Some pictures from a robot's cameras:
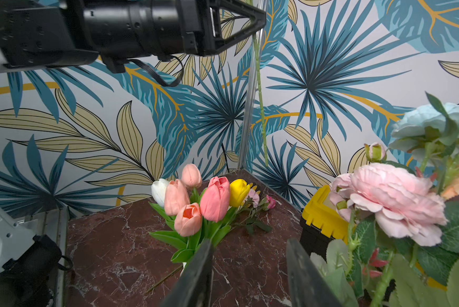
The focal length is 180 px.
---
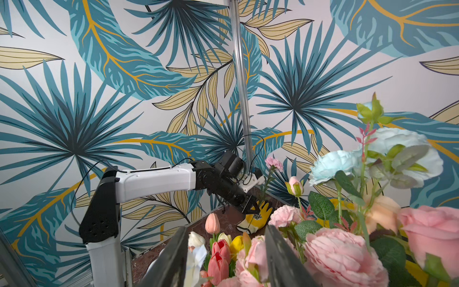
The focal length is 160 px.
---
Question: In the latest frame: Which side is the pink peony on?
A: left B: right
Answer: B

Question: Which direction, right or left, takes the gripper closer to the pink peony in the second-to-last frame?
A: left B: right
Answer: B

